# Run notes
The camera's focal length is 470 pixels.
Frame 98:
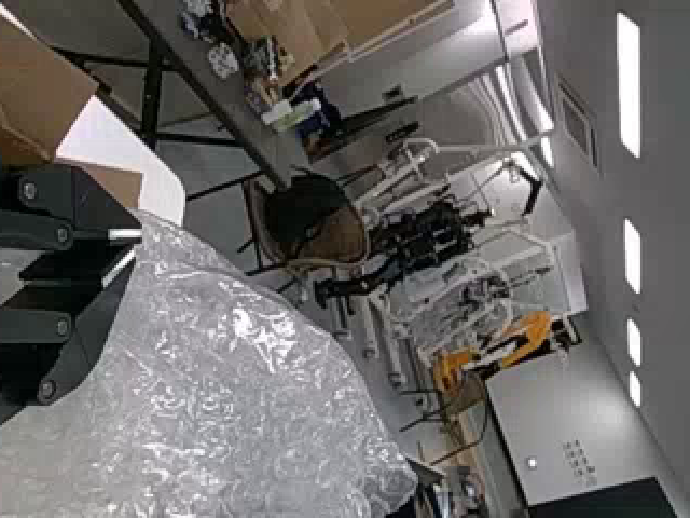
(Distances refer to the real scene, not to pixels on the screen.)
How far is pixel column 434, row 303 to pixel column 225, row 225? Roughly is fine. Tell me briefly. Around 3.0m, point to point.
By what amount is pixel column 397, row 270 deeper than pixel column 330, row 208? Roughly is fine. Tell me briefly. Close to 1.3m.
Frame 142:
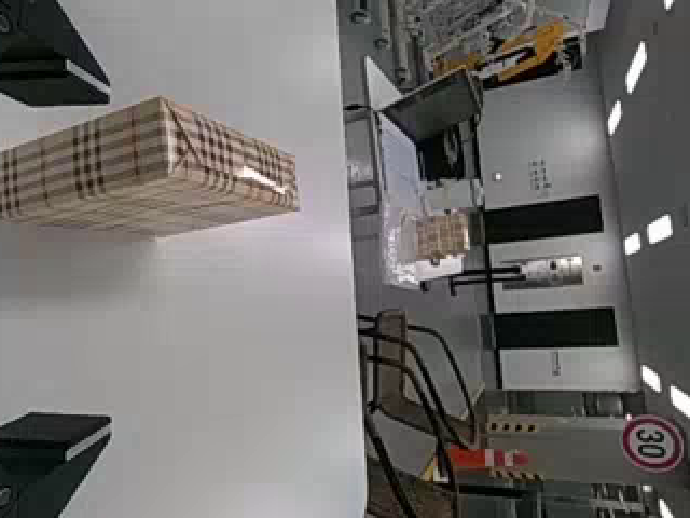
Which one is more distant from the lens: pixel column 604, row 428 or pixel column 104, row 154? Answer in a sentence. The farther one is pixel column 604, row 428.
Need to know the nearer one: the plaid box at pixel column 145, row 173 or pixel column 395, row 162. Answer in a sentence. The plaid box at pixel column 145, row 173 is closer.
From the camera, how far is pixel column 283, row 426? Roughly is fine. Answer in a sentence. It's 0.4m away.
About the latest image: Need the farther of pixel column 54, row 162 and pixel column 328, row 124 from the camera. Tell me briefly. Farther: pixel column 328, row 124
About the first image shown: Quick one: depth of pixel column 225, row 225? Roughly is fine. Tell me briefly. 2.7m, roughly.
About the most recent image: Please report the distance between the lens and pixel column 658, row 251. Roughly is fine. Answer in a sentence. It's 6.8m away.
